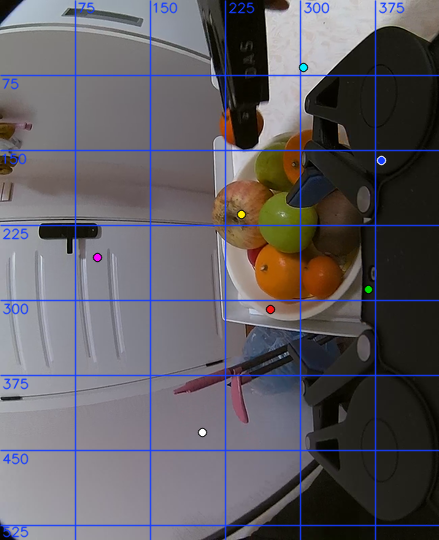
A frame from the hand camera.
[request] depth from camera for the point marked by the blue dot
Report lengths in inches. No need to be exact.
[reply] 2 inches
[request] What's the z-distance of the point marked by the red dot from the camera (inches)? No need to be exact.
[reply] 10 inches
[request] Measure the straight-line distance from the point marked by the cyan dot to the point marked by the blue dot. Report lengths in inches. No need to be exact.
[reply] 12 inches
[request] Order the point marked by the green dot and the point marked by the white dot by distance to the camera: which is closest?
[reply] the point marked by the green dot
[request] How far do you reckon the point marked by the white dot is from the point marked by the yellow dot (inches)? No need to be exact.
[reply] 31 inches
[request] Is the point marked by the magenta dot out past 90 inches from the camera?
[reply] no
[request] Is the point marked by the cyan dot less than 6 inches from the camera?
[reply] no
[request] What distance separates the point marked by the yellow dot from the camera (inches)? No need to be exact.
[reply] 9 inches
